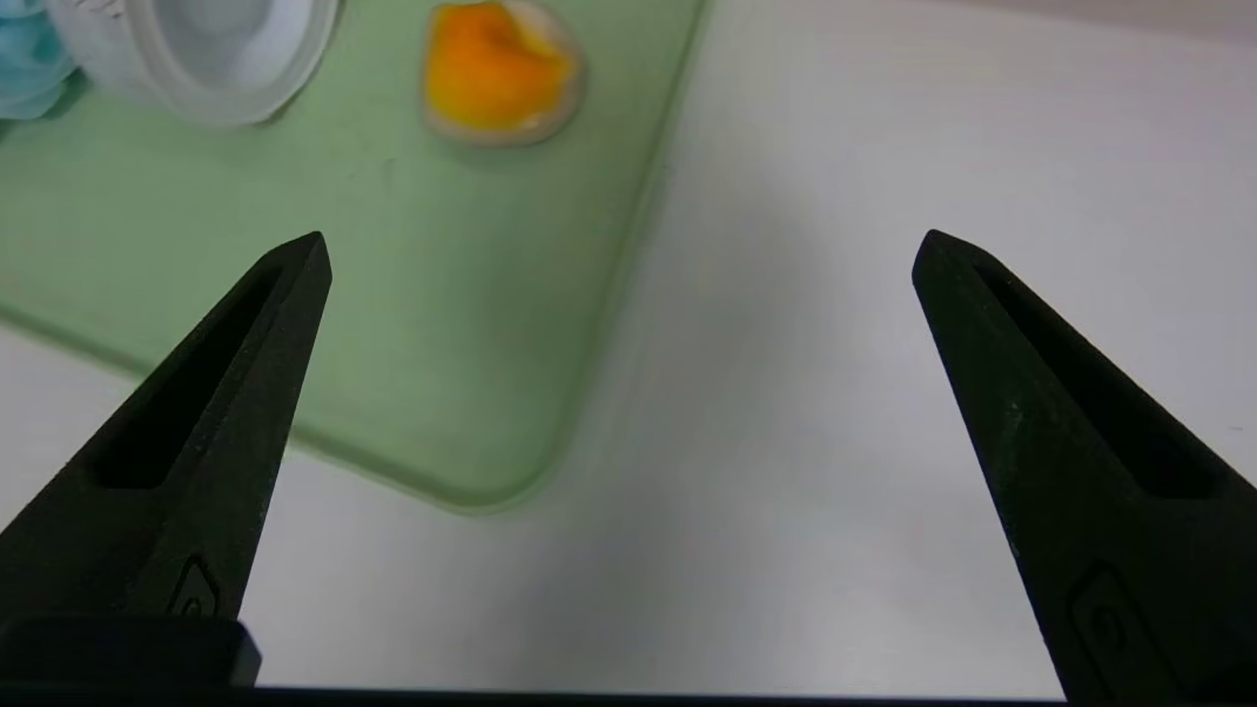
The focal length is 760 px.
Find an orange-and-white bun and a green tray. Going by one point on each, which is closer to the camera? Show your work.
Orange-and-white bun: at (503, 71), depth ≈ 26.1 cm
Green tray: at (91, 233), depth ≈ 33.6 cm
Comparison: 26.1 < 33.6
Answer: orange-and-white bun
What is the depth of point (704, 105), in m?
0.28
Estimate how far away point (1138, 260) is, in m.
0.24
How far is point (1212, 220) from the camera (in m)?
0.24
